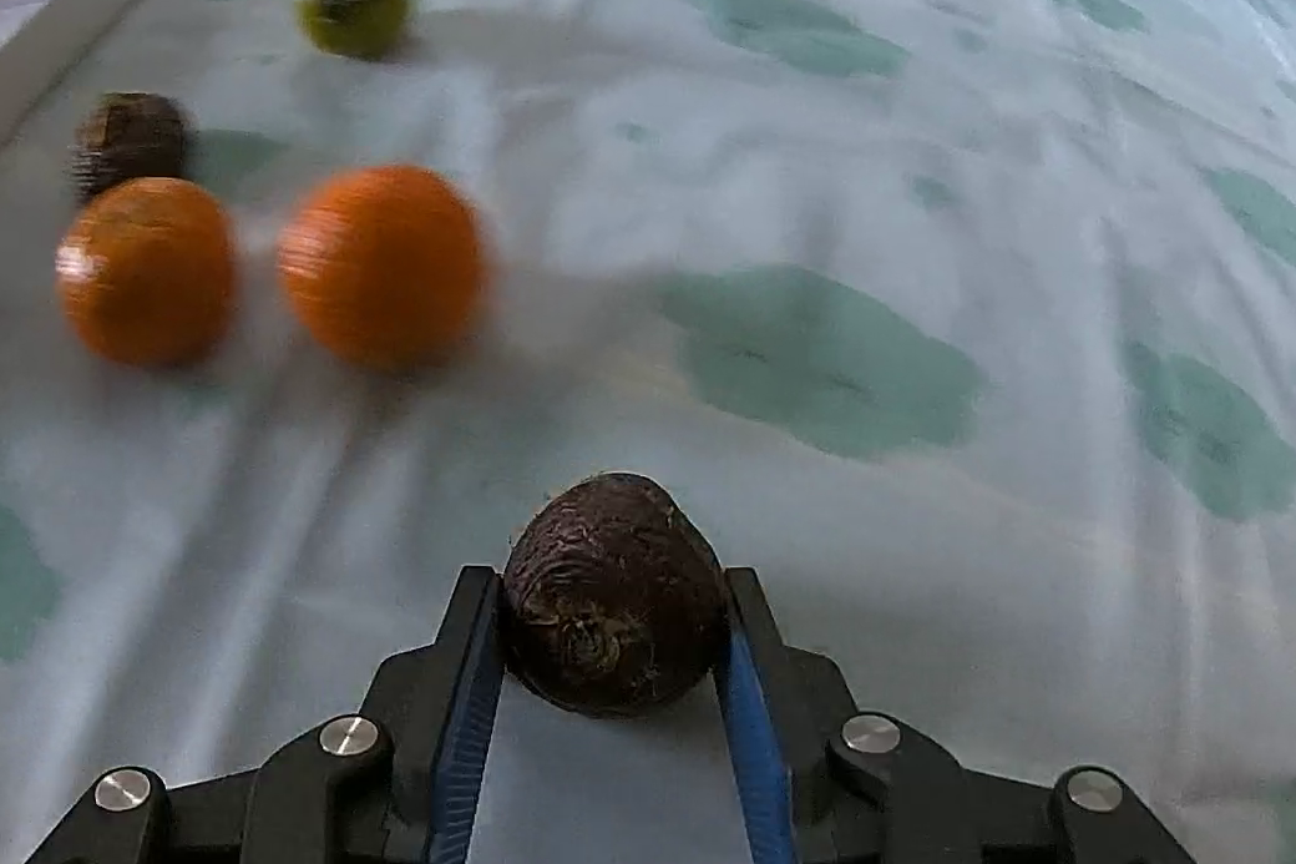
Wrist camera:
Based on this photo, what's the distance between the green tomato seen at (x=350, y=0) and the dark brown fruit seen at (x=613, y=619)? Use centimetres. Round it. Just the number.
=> 18
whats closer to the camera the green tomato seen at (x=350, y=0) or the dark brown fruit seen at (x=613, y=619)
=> dark brown fruit
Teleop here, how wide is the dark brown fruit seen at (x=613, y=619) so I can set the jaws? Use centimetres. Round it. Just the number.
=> 3
